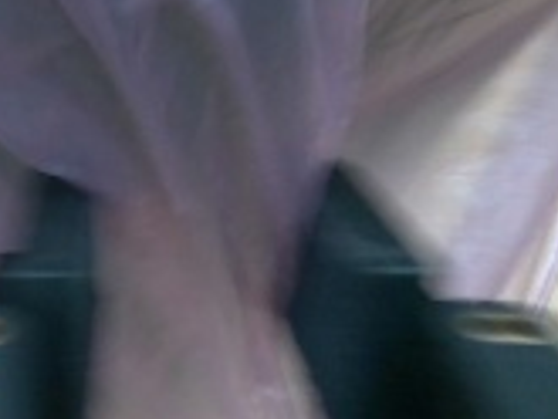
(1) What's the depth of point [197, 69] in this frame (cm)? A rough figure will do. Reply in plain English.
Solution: The distance between the lens and point [197, 69] is 8 centimetres.
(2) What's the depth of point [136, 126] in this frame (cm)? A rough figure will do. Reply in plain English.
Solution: The distance between the lens and point [136, 126] is 8 centimetres.
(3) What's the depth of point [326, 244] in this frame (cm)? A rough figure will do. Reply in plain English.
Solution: The distance between the lens and point [326, 244] is 8 centimetres.
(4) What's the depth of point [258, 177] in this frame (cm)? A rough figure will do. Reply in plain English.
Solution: The distance between the lens and point [258, 177] is 9 centimetres.
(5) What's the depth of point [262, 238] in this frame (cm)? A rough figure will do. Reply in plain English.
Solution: The distance between the lens and point [262, 238] is 9 centimetres.
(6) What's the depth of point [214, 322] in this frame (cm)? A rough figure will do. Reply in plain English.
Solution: The distance between the lens and point [214, 322] is 10 centimetres.
